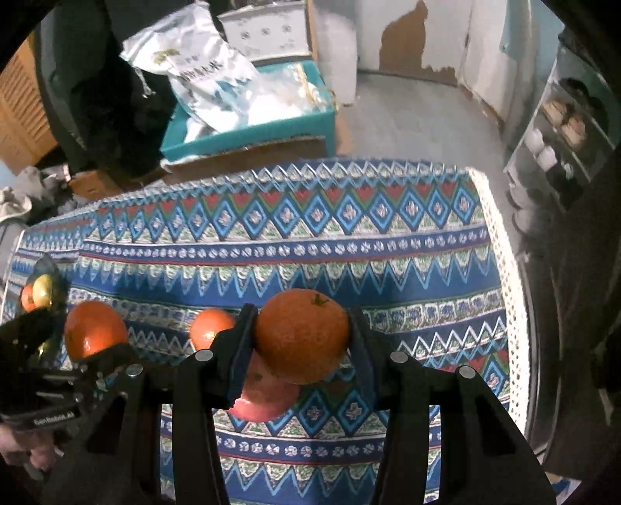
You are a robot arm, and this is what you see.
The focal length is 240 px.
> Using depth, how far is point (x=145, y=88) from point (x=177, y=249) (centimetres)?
They're about 39.3 centimetres apart.
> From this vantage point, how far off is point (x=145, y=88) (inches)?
Somewhere near 13.4 inches.
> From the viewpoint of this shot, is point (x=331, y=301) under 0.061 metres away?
nope
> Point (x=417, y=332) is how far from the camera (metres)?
The camera is 0.200 metres from point (x=417, y=332).
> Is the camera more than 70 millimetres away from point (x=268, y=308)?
yep
